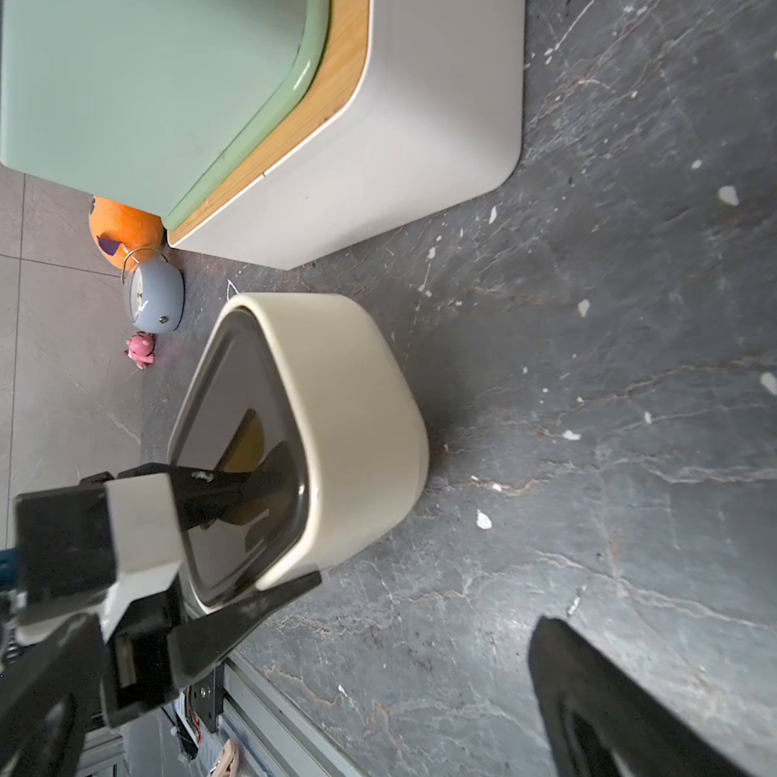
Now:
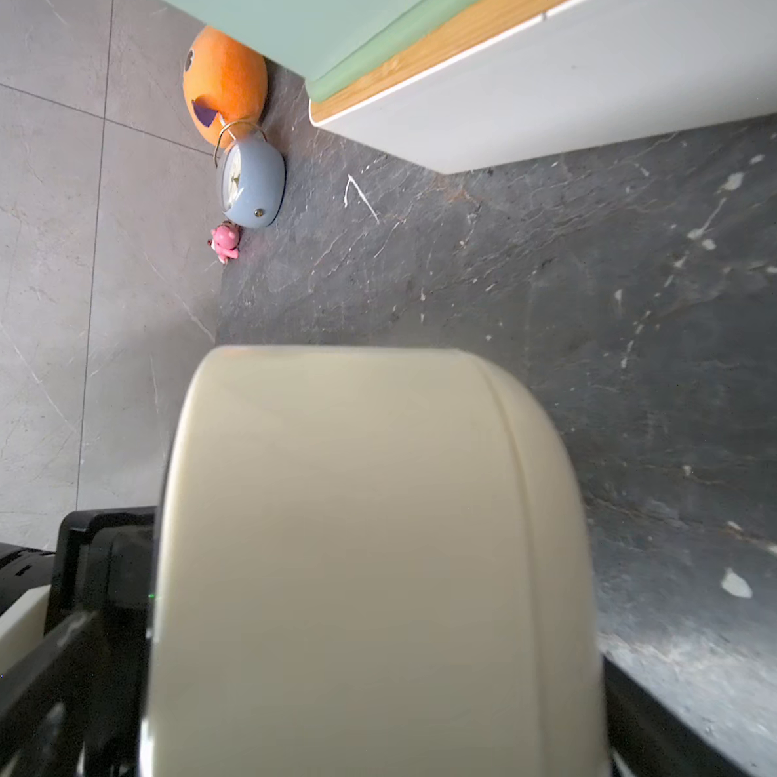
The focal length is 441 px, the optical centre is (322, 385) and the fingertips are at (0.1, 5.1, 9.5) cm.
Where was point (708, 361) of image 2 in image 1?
[442, 369]
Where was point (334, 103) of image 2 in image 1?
[180, 230]
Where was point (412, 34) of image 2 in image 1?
[211, 185]
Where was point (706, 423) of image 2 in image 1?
[449, 411]
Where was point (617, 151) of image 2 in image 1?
[376, 242]
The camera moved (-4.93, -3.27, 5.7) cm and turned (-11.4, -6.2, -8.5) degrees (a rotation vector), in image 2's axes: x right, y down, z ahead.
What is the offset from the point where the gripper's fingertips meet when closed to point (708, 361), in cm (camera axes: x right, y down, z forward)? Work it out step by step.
Match in image 1: (442, 369)
Lens distortion: small
With the camera's turn undone = (442, 369) rotated by (11.4, 6.2, 8.5) degrees = (506, 300)
Disparity in x = 506 - 708 = -202 px
Pixels from centre = 506 - 322 = 184 px
Depth = (focal length × move right - pixels from centre × move ahead) / disparity = (441 × (-4.93) - 184 × 5.7) / (-202) = (-2174.13 - 1048.8) / (-202) = -3222.93 / (-202) = 16.0 cm
Right of the camera = (x - centre x) × depth / focal length = (708 - 322) × 16.0 / 441 = 14.0 cm
Down from the camera = (y - centre y) × depth / focal length = (361 - 385) × 16.0 / 441 = -0.9 cm
From the fingertips = (right, down, depth) - fingertips = (14.0, -0.9, 16.0) - (0.1, 5.1, 9.5) = (13.9, -6.0, 6.5) cm
Is that point where the fingertips would close? no
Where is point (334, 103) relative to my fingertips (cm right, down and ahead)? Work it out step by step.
Match in image 1: (180, 230)
Lens distortion: small
With the camera's turn undone = (180, 230) rotated by (11.4, 6.2, 8.5) degrees = (252, 111)
Disparity in x = 252 - 334 = -82 px
Pixels from centre = 252 - 322 = -70 px
Depth = (focal length × move right - pixels from centre × move ahead) / disparity = (441 × (-4.93) - (-70) × 5.7) / (-82) = (-2174.13 - (-399)) / (-82) = -1775.13 / (-82) = 21.6 cm
Right of the camera ≈ 0.6 cm
Down from the camera ≈ -12.8 cm
From the fingertips = (right, down, depth) - fingertips = (0.6, -12.8, 21.6) - (0.1, 5.1, 9.5) = (0.5, -17.9, 12.1) cm
Is that point where the fingertips would close? no
